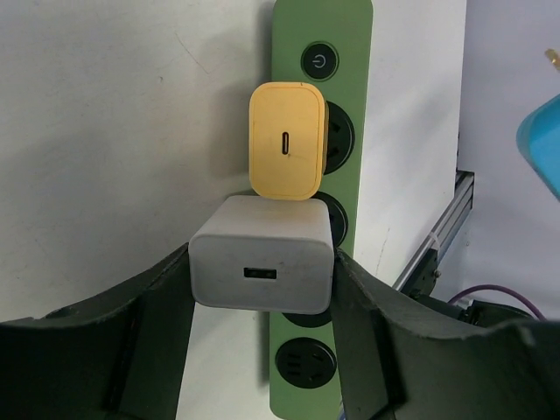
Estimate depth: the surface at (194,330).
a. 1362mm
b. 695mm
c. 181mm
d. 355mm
c
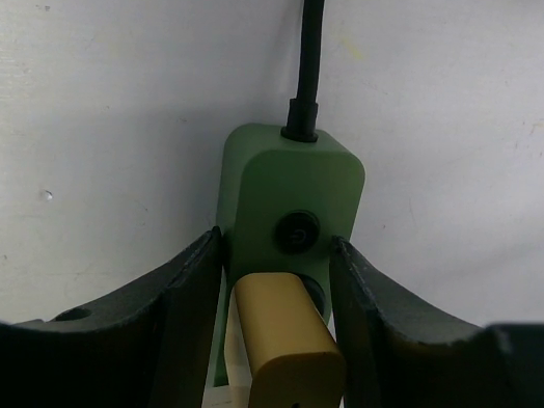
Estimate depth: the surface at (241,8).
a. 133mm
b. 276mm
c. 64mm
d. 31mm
a
